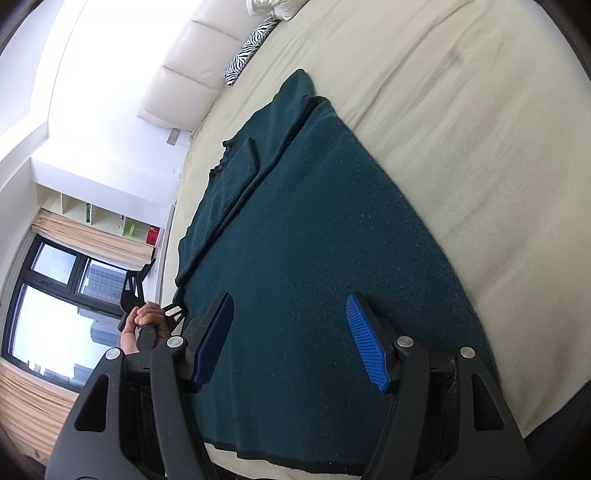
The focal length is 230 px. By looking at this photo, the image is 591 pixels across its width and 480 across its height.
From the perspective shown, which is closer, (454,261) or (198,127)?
(454,261)

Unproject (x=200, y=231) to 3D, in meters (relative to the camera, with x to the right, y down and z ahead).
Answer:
(-0.190, -0.022, 0.453)

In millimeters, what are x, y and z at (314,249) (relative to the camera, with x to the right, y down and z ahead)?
(20, 6, 188)

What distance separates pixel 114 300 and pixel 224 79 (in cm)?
275.5

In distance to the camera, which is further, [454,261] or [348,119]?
[348,119]

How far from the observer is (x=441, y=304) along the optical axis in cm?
9.7

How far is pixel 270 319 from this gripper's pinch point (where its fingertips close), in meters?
0.087

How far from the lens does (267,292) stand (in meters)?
0.223

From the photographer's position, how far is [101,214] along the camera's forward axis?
215.8cm

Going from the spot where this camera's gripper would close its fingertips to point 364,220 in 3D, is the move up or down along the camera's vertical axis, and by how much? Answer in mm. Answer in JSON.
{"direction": "up", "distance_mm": 52}

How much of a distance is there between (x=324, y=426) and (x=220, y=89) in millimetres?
2053

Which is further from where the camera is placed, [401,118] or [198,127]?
[198,127]

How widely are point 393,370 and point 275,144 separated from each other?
303mm

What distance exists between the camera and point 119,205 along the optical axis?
1.905 metres

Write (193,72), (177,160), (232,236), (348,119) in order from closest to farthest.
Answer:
(348,119) → (232,236) → (193,72) → (177,160)

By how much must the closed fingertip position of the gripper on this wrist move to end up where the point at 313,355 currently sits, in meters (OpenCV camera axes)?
(0.016, 0.048, 0.025)

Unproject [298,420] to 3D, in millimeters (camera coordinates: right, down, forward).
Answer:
(6, 140, 139)

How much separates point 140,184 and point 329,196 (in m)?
2.384

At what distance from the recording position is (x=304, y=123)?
256 millimetres

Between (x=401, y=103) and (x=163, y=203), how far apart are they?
2.305m

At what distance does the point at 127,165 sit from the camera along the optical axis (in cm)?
180.9

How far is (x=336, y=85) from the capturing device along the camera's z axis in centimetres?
23.3

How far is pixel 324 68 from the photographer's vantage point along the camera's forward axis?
0.268m

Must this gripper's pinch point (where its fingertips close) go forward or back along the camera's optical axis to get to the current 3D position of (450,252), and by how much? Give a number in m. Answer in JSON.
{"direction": "back", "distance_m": 0.025}

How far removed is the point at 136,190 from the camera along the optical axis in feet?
6.114

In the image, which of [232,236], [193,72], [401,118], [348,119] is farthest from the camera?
[193,72]

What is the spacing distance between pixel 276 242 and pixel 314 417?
16.9 centimetres
